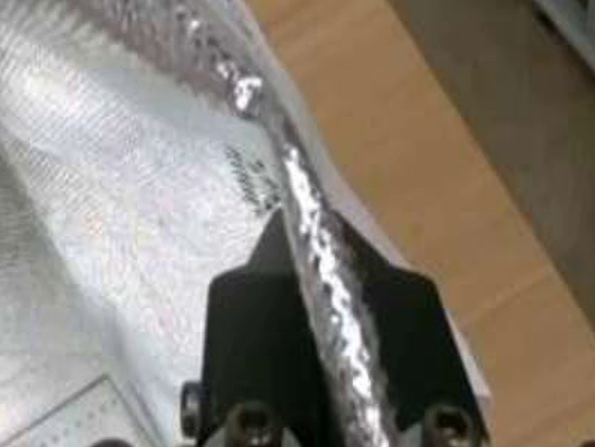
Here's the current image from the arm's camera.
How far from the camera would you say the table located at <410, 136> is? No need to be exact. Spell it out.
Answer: Forty-three centimetres.
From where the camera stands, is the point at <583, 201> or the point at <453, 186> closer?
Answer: The point at <453, 186>.
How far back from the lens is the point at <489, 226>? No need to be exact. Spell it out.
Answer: Thirty-nine centimetres.
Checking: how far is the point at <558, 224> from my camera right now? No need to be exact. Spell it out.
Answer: One hundred twenty-four centimetres.
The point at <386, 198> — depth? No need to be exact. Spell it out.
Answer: Forty-one centimetres.
